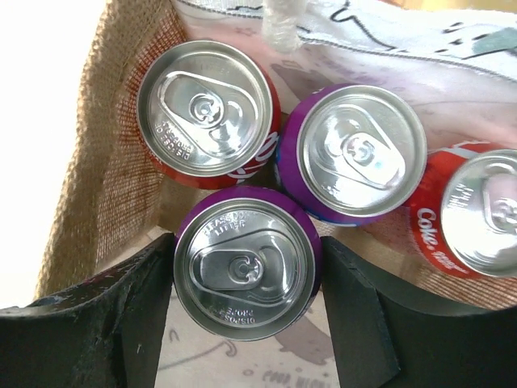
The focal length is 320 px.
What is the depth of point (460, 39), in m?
0.099
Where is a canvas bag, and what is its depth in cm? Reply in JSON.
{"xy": [447, 61], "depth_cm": 11.0}
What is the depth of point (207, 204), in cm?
12.3
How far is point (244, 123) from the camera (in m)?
0.123
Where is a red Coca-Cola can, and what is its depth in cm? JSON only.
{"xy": [208, 112], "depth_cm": 12.2}
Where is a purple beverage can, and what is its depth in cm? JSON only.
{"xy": [352, 149], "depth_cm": 12.9}
